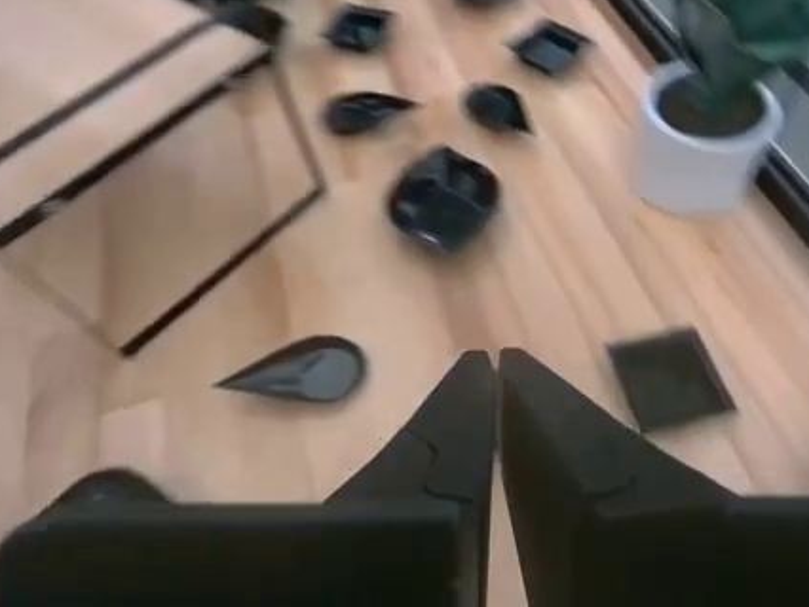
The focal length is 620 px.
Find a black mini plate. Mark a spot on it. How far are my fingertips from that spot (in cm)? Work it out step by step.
Where the fingertips would meet: pixel (498, 375), depth ≈ 10.9 cm
Black mini plate: pixel (663, 367), depth ≈ 39.5 cm
Ahead = object depth - fingertip depth = 39.5 - 10.9 = 28.6 cm
Right of the fingertips ≈ 13.4 cm
Down from the fingertips ≈ 4.3 cm
Distance = sqrt(ahead^2 + right^2 + down^2) = sqrt(28.6^2 + 13.4^2 + 4.3^2) = 31.9 cm
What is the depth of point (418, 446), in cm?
6.8
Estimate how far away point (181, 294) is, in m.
0.469
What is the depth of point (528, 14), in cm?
64.7
